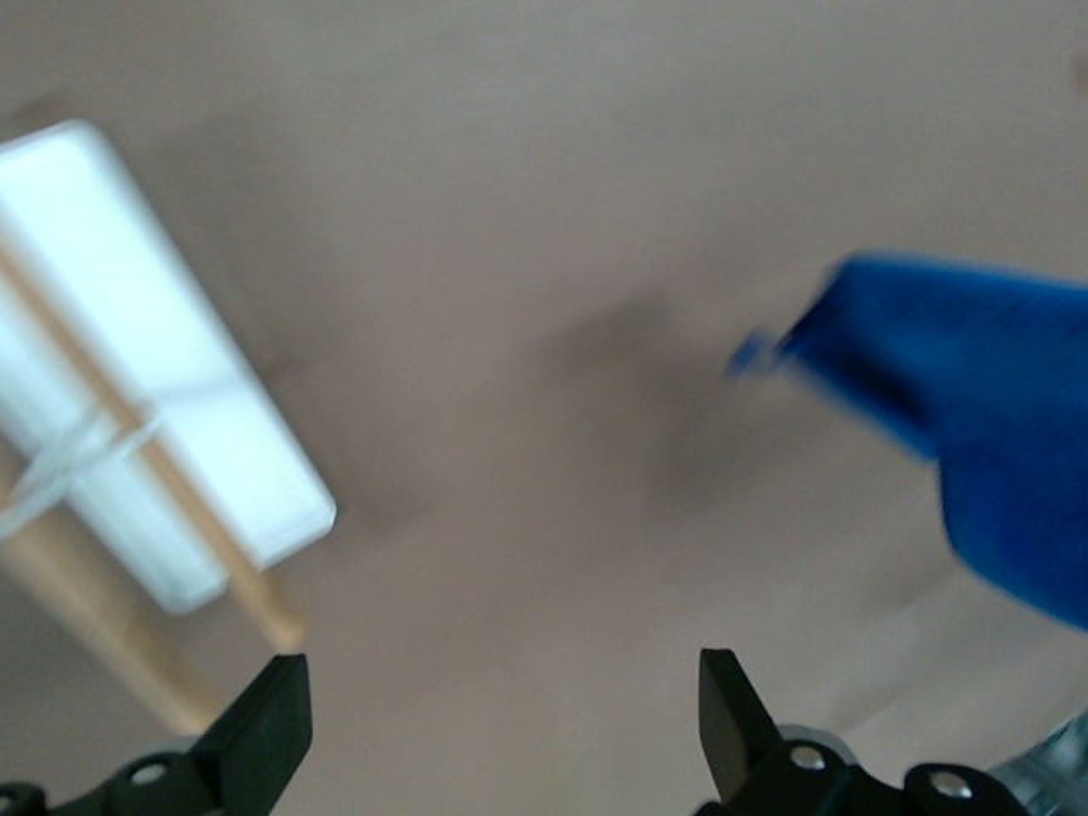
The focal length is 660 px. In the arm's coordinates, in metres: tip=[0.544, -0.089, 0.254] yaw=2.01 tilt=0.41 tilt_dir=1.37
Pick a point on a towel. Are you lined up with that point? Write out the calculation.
Towel: at (957, 356)
Spot straight below the gripper: (391, 391)
Offset right in the picture ≈ 0.222 m
Offset up in the picture ≈ 0.042 m
Picture right, in the arm's axes = (cos(yaw), sin(yaw)) = (cos(2.01), sin(2.01)) = (-0.425, 0.905)
Picture up, in the arm's axes = (-sin(yaw), cos(yaw)) = (-0.905, -0.425)
Move = offset right × picture right + offset up × picture up = 0.222 × (-0.425, 0.905) + 0.042 × (-0.905, -0.425) = (-0.132, 0.183) m
Goal = tip + move = (0.544, -0.089) + (-0.132, 0.183) = (0.412, 0.094) m
Length of the move = √((-0.132)² + 0.183²) = 0.226 m
Lined up (within 0.02 m)? 0.226 ≥ 0.02, so no
